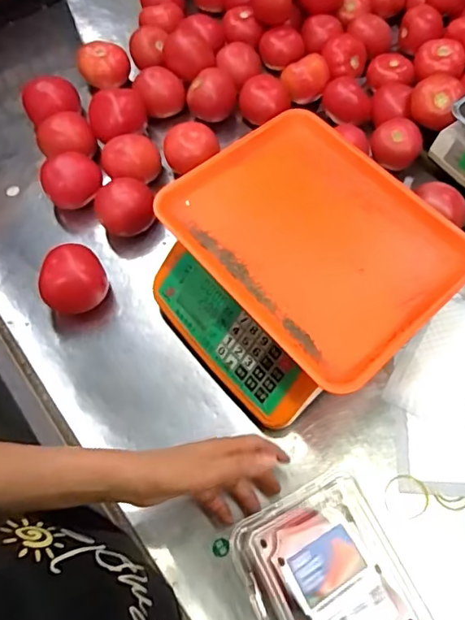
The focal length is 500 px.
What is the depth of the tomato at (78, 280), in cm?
59.7
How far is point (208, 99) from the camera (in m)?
0.723
